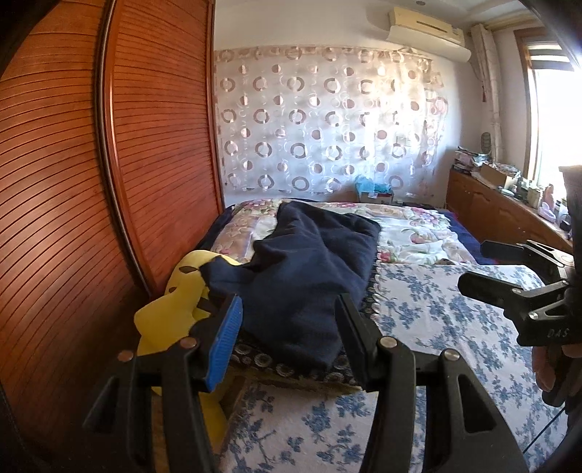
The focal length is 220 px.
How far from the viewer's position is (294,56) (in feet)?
4.765

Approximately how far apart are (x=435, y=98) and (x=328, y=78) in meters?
1.041

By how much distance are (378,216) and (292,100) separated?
1.258 metres

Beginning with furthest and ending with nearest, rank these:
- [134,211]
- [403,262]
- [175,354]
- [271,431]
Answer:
[403,262], [134,211], [271,431], [175,354]

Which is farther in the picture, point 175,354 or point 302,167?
point 302,167

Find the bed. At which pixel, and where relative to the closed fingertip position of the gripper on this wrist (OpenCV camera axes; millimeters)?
(437, 313), offset (241, 83, 164)

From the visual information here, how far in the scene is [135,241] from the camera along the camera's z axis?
52.7 centimetres

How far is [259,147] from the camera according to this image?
189.6 centimetres

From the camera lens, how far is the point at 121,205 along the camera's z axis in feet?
1.522

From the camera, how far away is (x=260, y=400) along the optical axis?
7.90 inches

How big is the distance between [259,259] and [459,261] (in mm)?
984

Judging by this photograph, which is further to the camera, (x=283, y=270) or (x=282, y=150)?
(x=282, y=150)

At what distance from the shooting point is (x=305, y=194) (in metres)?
2.074

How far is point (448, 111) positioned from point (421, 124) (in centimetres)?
39.3

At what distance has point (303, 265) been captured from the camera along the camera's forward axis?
21.8 cm

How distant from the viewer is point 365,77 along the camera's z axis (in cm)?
149.0

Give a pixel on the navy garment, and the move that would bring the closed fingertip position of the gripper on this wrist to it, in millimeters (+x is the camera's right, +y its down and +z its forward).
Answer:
(313,269), offset (23, -7, 85)

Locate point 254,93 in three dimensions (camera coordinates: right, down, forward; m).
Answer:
(-0.316, -1.305, 1.649)

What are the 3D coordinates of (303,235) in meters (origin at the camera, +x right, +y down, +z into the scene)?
(0.016, -0.007, 0.275)
